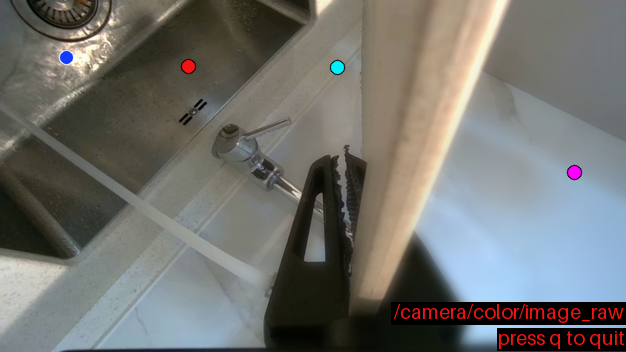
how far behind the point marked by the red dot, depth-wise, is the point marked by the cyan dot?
0.115 m, approximately.
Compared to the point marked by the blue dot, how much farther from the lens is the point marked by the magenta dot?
Roughly 0.071 m farther from the camera.
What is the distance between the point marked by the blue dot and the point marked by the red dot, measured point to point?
0.166 m
